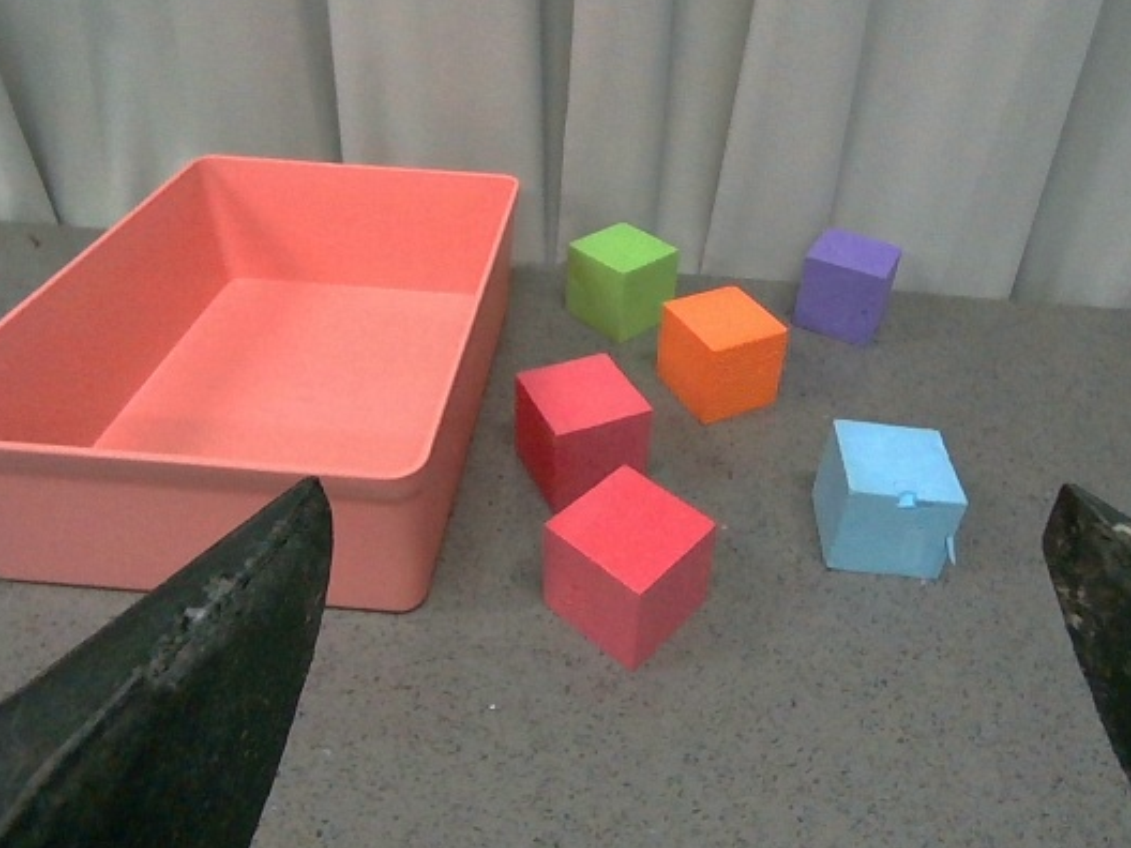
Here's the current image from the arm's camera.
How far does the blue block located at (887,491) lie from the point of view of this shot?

The blue block located at (887,491) sits 43.0 centimeters from the camera.

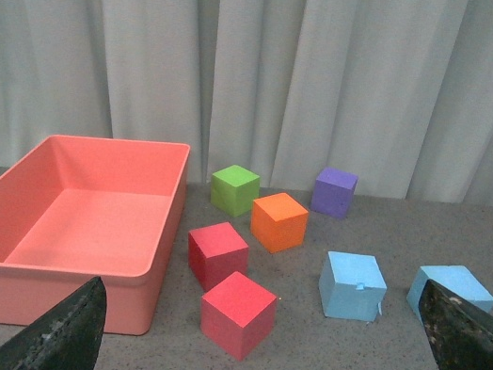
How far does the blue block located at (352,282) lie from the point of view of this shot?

The blue block located at (352,282) sits 43.1 centimeters from the camera.

